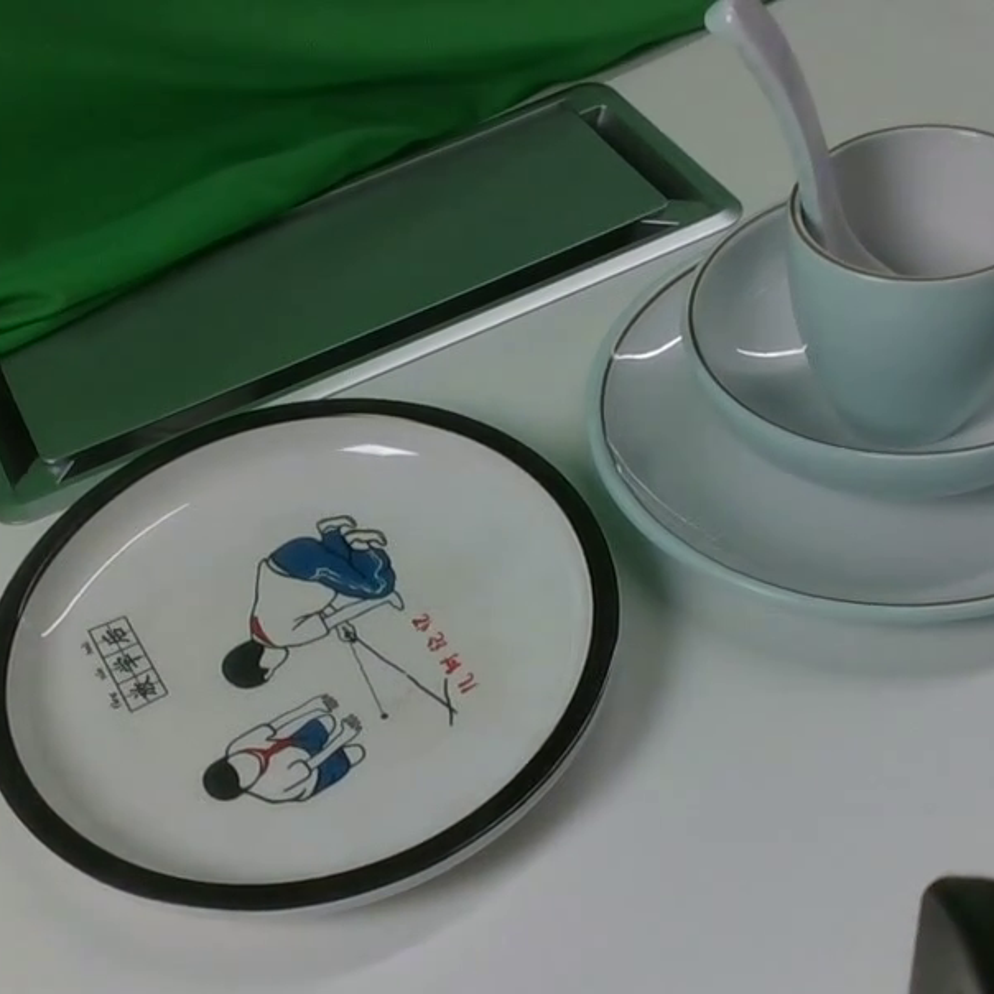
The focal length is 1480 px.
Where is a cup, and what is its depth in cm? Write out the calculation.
Position in the image: (950, 195)
Edges: (836, 409), (964, 129)
Span in pixels = √((964 − 836)² + (409 − 129)²) = 308 px
Real span ≈ 8.7 cm
Distance from the camera = focal length × real span / span in pixels = 1480 × 8.7 / 308 = 41.8 cm
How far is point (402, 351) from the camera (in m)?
0.540
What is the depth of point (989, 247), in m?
0.434
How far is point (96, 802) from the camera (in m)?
0.421
